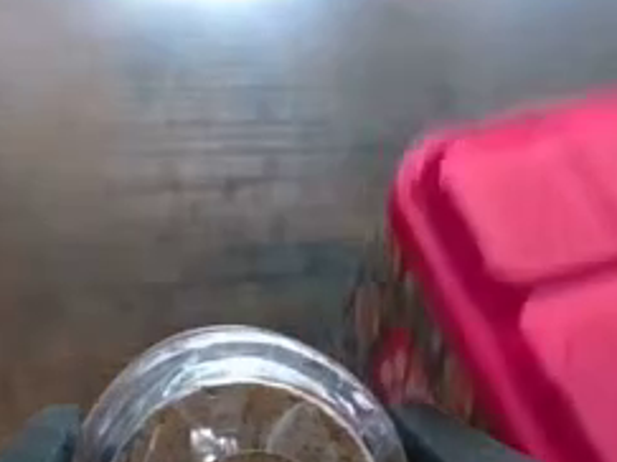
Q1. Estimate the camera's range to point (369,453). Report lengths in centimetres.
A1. Around 8.8 cm.

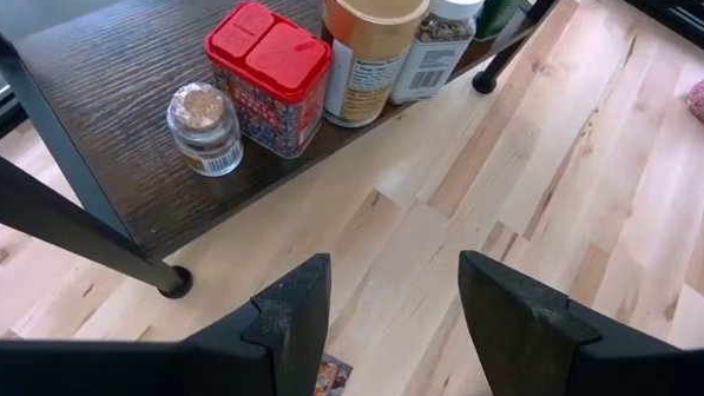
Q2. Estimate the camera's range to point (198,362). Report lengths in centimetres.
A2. Around 3.9 cm.

